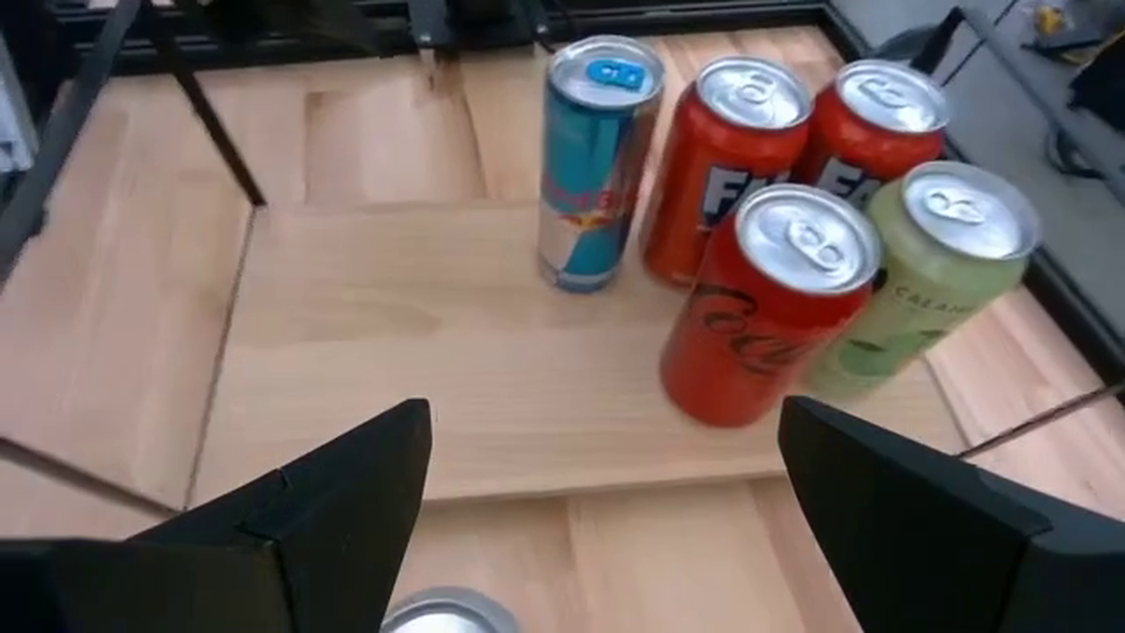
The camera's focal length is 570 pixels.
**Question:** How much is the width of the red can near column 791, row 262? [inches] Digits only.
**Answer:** 2.3

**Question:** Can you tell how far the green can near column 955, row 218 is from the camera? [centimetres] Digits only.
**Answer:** 22.8

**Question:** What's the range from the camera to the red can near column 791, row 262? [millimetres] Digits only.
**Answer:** 211

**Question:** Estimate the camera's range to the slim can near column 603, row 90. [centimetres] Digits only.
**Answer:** 24.3

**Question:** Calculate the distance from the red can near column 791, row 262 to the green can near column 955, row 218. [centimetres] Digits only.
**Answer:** 7.9

